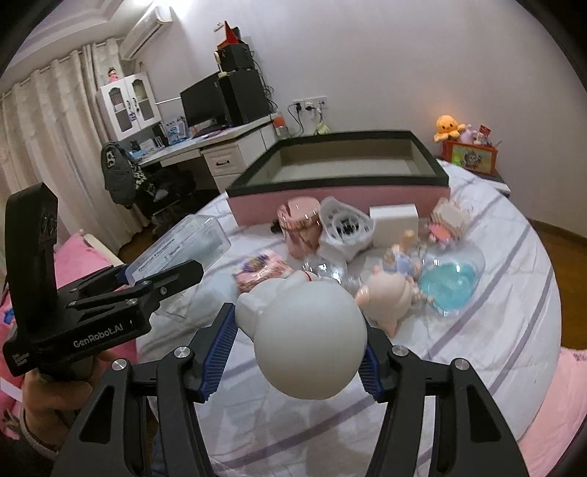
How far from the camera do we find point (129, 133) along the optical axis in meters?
1.647

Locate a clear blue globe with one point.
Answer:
(449,283)

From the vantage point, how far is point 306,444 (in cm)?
10.2

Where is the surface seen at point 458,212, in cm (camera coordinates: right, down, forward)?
(18.0, -4.2, 18.8)

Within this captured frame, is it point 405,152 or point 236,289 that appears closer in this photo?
point 236,289

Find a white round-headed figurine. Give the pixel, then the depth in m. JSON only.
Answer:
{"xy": [308, 338], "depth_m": 0.073}

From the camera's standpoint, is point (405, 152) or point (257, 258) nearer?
point (257, 258)

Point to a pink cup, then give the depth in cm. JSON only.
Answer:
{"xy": [299, 224], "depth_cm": 21.4}

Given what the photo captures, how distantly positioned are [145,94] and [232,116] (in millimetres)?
1511

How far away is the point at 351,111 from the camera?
1.205m

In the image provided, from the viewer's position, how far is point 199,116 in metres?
1.513

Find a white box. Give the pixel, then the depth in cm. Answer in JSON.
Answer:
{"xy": [394, 224], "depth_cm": 20.5}

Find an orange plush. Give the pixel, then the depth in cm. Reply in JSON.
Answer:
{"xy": [448, 127], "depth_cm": 84.2}

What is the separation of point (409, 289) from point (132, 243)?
2.686 meters

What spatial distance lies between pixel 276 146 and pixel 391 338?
41.9 cm

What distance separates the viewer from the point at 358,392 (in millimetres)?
123

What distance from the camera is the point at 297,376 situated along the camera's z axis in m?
0.072

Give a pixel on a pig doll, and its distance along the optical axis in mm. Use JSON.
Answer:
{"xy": [389, 297], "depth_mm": 145}

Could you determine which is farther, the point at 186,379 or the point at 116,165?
the point at 116,165

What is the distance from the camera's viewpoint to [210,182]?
224.2 centimetres

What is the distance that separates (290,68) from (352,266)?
1.547m

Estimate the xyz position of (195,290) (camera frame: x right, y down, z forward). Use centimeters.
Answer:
(-10.3, 4.2, 23.3)

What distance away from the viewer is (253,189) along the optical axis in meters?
0.277
